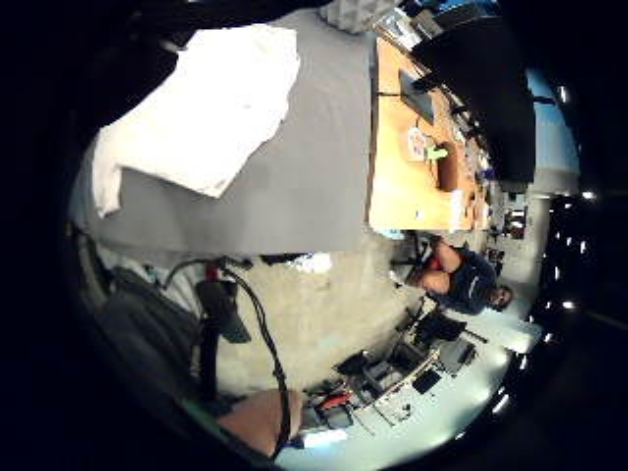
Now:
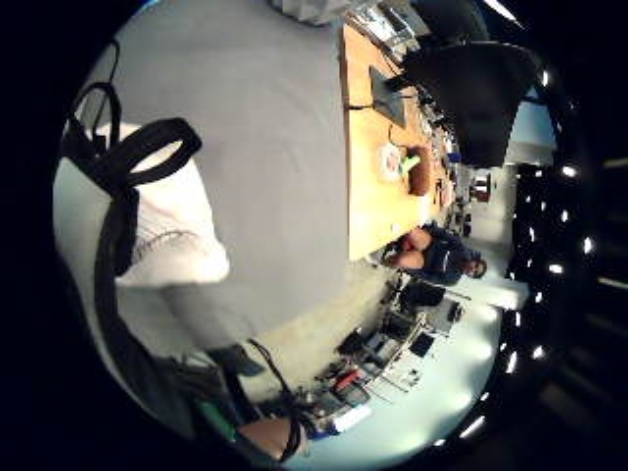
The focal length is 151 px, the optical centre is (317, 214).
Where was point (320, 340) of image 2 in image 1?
[322, 352]
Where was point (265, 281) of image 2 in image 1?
[289, 178]
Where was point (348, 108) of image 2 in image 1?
[378, 94]
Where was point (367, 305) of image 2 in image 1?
[381, 328]
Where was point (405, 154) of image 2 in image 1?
[432, 145]
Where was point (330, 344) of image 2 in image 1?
[331, 359]
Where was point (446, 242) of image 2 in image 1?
[475, 268]
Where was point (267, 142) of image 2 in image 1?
[313, 90]
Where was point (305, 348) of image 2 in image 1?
[304, 354]
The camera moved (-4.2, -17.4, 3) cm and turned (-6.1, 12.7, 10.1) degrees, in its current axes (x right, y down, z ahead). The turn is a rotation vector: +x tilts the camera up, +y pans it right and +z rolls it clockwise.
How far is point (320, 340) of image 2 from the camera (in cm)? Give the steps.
Same point in image 1: (322, 352)
Lens distortion: too large to triangulate
Estimated depth ≈ 204.0 cm
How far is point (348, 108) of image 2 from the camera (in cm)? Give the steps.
Same point in image 1: (378, 94)
Lens distortion: too large to triangulate
Estimated depth ≈ 33.9 cm
